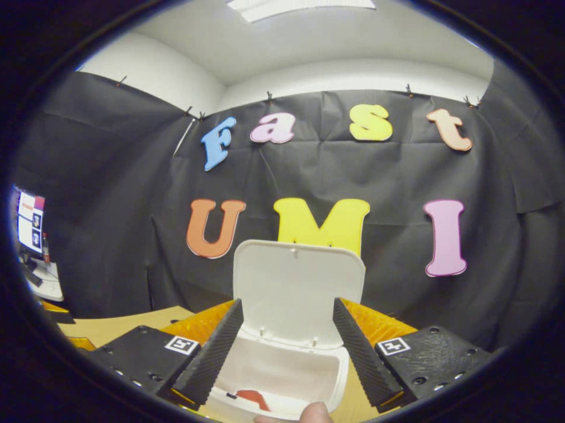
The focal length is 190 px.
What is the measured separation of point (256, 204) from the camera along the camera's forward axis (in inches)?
30.61

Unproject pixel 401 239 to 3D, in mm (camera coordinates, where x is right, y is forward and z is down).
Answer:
(393, 524, 103)

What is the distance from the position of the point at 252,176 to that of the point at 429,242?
0.778 m

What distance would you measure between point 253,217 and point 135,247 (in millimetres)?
739

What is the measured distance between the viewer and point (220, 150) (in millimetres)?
938

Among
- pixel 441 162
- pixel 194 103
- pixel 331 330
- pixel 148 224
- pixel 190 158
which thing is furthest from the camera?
pixel 194 103

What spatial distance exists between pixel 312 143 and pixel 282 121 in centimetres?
25.3

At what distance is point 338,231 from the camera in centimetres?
61.9

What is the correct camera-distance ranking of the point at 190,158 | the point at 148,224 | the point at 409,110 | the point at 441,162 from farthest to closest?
the point at 190,158
the point at 148,224
the point at 409,110
the point at 441,162

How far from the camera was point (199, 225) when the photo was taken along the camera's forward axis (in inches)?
32.58

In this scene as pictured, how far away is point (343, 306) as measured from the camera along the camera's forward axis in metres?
0.132

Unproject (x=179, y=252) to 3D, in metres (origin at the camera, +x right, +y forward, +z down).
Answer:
(-0.534, 0.836, 0.233)

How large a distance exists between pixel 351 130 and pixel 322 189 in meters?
0.344

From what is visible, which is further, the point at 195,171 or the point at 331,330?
the point at 195,171

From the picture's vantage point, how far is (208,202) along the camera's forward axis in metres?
0.851

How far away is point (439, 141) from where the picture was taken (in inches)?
20.43

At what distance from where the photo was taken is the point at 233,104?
1.679 meters

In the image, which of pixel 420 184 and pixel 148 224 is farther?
pixel 148 224

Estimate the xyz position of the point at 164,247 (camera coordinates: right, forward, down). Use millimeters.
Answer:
(-635, 840, 209)

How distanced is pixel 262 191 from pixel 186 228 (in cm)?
45.4

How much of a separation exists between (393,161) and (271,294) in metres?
0.683

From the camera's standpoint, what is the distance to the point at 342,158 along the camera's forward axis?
0.696m

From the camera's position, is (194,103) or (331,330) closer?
(331,330)
